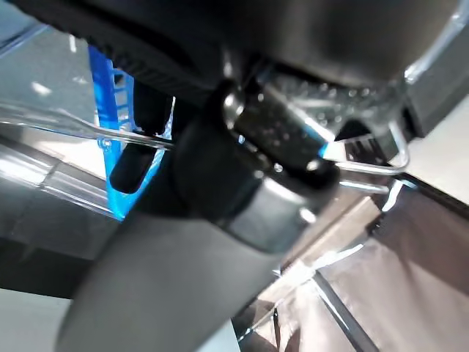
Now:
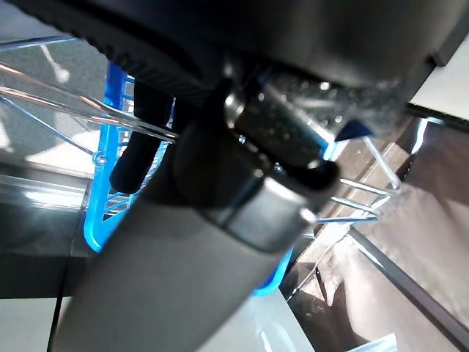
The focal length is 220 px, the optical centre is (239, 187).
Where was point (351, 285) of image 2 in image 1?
[307, 334]
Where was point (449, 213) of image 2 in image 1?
[410, 275]
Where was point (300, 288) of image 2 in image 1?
[254, 329]
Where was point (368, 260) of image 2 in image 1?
[328, 310]
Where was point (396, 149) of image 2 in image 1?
[369, 205]
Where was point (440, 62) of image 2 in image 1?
[420, 131]
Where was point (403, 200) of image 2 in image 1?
[368, 255]
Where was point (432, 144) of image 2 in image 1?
[403, 205]
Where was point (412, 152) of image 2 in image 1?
[383, 210]
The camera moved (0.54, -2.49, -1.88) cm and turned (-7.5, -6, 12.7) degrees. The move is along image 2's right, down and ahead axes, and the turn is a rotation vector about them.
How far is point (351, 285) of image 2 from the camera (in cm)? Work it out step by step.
In image 1: (307, 334)
Lens distortion: small
Without the rotation = (307, 334) rotated by (7.5, 6, -12.7) degrees = (354, 281)
Parallax in y = 281 − 285 = -4 px, too small to triangulate
Depth ≈ 91.9 cm
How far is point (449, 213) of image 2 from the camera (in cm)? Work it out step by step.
In image 1: (410, 275)
Lens distortion: small
Without the rotation = (410, 275) rotated by (7.5, 6, -12.7) degrees = (457, 206)
Parallax in x = 457 − 449 = 8 px, too small to triangulate
Depth ≈ 75.4 cm
